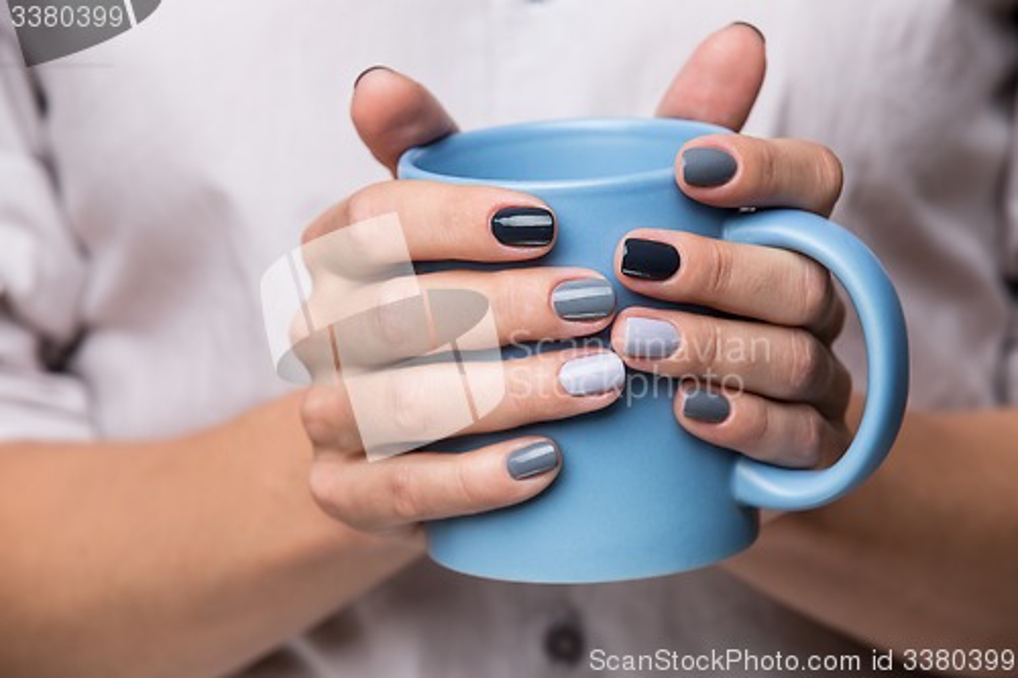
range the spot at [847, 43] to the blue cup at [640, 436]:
21.2cm
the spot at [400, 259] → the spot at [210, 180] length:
17.1cm
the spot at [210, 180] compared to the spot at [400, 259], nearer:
the spot at [400, 259]
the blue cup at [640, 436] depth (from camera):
42.4cm
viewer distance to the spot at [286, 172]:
59.1cm
